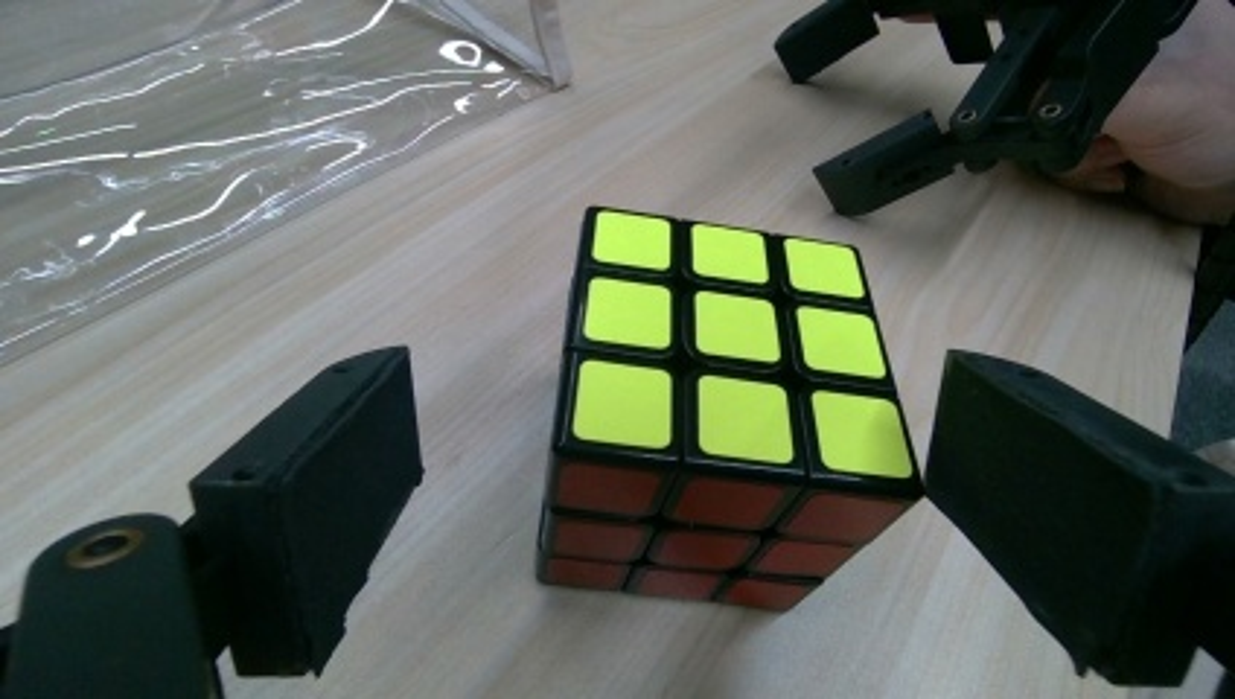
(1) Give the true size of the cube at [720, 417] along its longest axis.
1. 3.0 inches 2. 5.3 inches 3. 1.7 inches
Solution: 1.
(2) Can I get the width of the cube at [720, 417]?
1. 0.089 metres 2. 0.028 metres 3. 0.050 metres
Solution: 3.
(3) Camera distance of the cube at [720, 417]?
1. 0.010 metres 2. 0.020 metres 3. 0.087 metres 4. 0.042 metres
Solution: 3.
